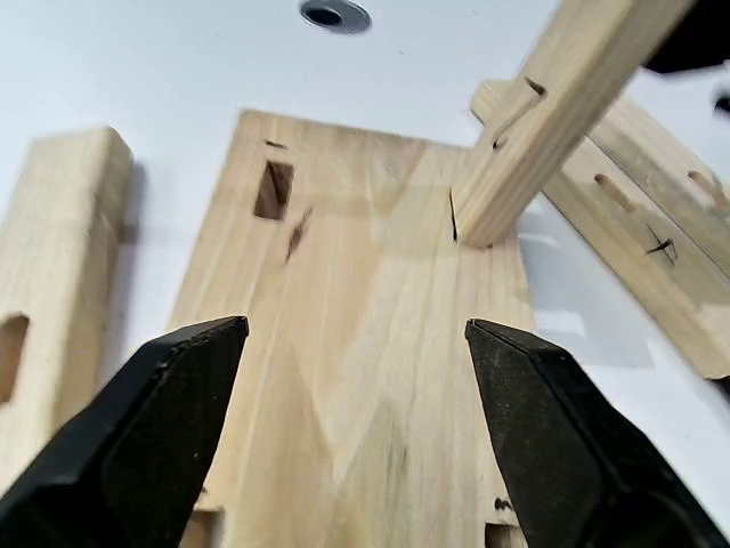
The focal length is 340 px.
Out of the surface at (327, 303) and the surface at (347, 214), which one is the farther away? Probably the surface at (347, 214).
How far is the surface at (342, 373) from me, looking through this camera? Roughly 12.4 cm from the viewpoint.
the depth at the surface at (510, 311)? Approximately 14.5 cm.
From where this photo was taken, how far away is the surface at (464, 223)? Looks like 15.8 cm.
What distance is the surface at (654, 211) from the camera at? 20.4 cm.
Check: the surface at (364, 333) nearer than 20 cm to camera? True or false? True.
